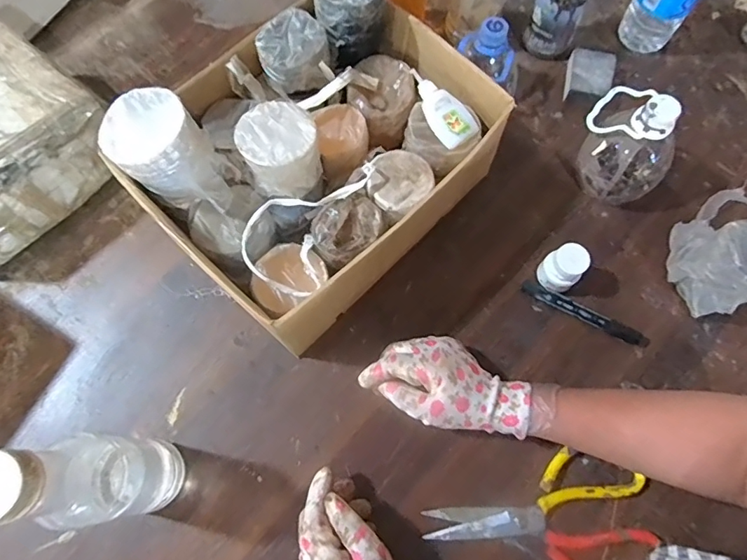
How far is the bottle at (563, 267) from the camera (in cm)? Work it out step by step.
Edge pixels: (543, 287), (584, 247)
True size parallel to the image plane ≈ 6.1 cm
Size in pixels = sqrt((584 - 543)^2 + (287 - 247)^2) = 57 px
Focal length ≈ 480 px
Distance from the camera = focal length * true size / size in pixels = 480 * 6.1 / 57 = 51.4 cm
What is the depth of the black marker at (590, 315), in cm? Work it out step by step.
Edge pixels: (522, 284), (647, 344)
True size parallel to the image plane ≈ 14.7 cm
Size in pixels = sqrt((647 - 522)^2 + (344 - 284)^2) = 139 px
Distance from the camera = focal length * true size / size in pixels = 480 * 14.7 / 139 = 50.8 cm
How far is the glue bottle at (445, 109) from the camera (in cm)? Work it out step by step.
Edge pixels: (411, 69), (466, 140)
True size parallel to the image plane ≈ 9.4 cm
Size in pixels = sqrt((466 - 411)^2 + (140 - 69)^2) = 90 px
Distance from the camera = focal length * true size / size in pixels = 480 * 9.4 / 90 = 50.1 cm
